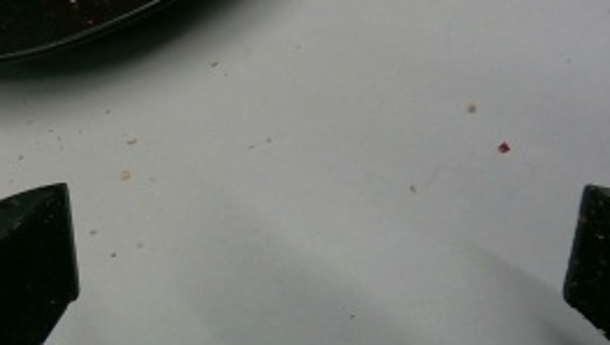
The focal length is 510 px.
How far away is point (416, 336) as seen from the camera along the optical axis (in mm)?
112

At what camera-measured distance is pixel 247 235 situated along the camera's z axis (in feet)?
0.435

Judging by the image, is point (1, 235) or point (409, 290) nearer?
point (1, 235)

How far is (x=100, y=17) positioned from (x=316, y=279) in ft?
0.379

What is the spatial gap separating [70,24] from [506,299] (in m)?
0.158

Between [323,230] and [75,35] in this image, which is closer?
[323,230]

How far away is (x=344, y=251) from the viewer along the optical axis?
4.95 inches

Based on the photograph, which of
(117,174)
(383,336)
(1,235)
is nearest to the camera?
(1,235)

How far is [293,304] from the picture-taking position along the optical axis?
0.394 feet

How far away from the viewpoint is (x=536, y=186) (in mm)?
128

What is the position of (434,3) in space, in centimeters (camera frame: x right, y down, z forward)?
(4.4, -5.8, 17.2)

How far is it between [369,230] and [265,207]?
0.094ft

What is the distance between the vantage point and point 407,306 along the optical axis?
0.116m

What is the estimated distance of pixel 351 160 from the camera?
141mm

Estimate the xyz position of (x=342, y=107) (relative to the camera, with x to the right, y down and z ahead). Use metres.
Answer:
(0.011, -0.020, 0.152)

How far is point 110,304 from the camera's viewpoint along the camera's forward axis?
12.7cm

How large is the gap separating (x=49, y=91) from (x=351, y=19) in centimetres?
11.2

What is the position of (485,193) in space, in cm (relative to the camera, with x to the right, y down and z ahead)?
(4.5, 0.5, 12.9)

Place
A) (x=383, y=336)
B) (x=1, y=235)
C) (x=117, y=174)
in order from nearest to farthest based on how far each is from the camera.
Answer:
(x=1, y=235) < (x=383, y=336) < (x=117, y=174)

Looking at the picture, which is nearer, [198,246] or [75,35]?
[198,246]

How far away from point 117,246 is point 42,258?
0.200 ft

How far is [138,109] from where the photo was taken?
16.6 cm

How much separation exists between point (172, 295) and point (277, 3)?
114 mm
